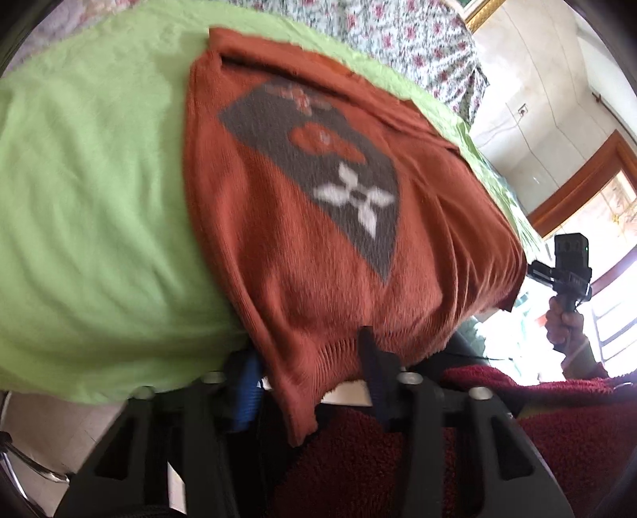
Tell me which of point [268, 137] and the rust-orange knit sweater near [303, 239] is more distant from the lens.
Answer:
Point [268, 137]
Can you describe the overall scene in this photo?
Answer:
A rust-coloured garment with a dark patterned panel is spread out on a light green cloth, with a floral fabric behind it. Black gripper jaws reach in from the bottom edge, and on the right a hand holds another black device. Pale tiled walls and a brown wooden frame are in the background.
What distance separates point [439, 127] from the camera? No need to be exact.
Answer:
56 centimeters
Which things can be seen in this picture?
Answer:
There is a knitted garment, a green cloth, a floral fabric, black gripper parts, a hand holding a black device, and a brown wooden frame.
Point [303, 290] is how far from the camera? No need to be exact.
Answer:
12 centimeters
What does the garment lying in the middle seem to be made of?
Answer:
It seems to be made of knitted yarn, possibly wool or a similar fibre.
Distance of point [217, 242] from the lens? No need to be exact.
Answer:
11 centimeters
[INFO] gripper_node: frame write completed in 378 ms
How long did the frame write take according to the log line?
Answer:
378 ms
